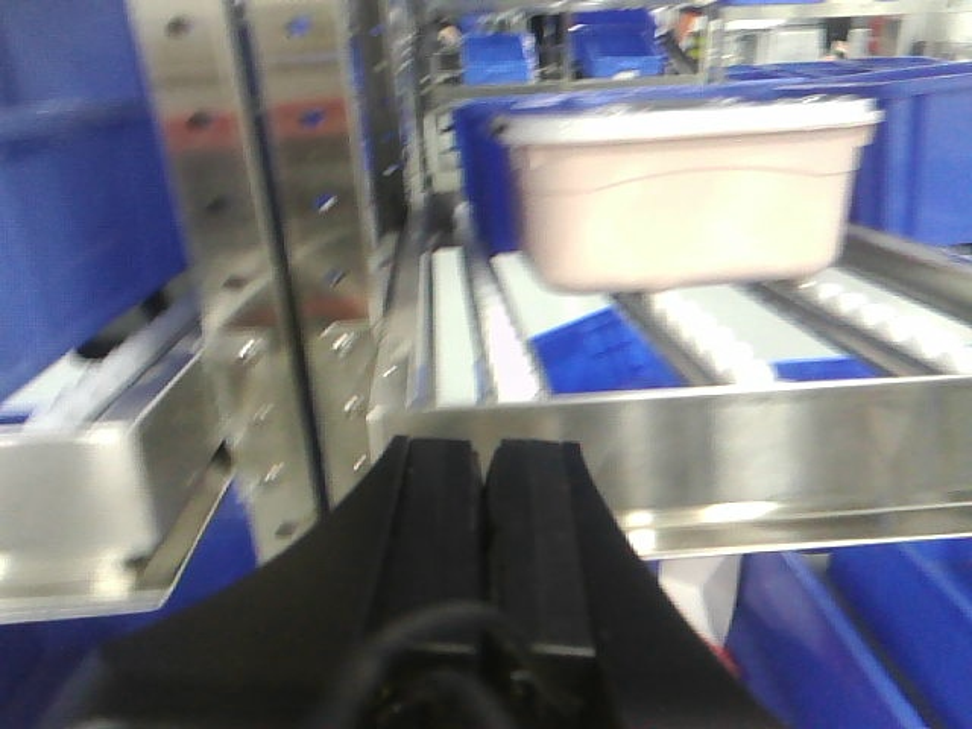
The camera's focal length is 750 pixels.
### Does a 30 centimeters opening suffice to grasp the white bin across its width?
yes

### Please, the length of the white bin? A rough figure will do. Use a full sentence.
Judging from the image, the white bin is about 30 centimeters long.

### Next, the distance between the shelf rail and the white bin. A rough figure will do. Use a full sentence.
The direct distance between the shelf rail and the white bin works out to 32 centimeters.

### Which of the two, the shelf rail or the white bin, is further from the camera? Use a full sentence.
Between the shelf rail and the white bin, the greater distance from the camera belongs to the white bin.

